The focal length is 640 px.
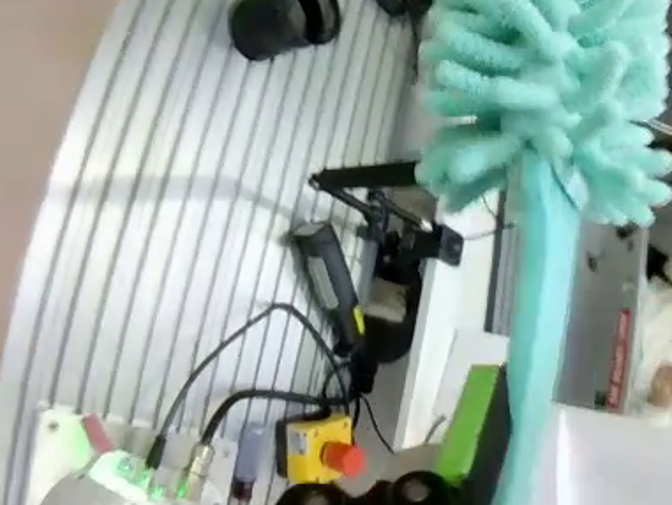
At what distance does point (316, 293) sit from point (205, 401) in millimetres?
189

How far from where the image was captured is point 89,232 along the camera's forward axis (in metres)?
0.531

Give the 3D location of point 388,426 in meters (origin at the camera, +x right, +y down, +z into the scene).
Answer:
(0.066, 0.222, 0.789)

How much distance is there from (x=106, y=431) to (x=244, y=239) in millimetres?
243

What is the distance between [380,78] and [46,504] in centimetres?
64.5

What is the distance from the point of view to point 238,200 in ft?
2.159

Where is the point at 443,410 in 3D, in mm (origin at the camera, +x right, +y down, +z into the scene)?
(142, 212, 825)

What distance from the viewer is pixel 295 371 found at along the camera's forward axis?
2.359 ft

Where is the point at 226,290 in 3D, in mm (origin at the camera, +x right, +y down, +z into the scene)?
(-113, 39, 649)

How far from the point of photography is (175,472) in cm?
59.2

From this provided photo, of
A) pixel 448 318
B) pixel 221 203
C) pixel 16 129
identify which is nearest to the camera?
pixel 16 129

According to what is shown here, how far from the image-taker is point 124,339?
1.850 ft

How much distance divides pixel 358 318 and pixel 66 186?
387 millimetres

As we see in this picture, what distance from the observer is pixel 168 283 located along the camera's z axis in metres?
0.599

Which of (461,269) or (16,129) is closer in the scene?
(16,129)

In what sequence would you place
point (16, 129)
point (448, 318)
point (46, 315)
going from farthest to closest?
1. point (448, 318)
2. point (46, 315)
3. point (16, 129)

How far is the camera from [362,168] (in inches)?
23.97

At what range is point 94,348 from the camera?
21.25 inches

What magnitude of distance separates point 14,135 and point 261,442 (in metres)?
0.419

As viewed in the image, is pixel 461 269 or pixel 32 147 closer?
pixel 32 147

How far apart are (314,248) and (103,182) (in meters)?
0.254

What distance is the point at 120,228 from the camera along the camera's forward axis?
0.554 meters

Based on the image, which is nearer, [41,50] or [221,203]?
[41,50]
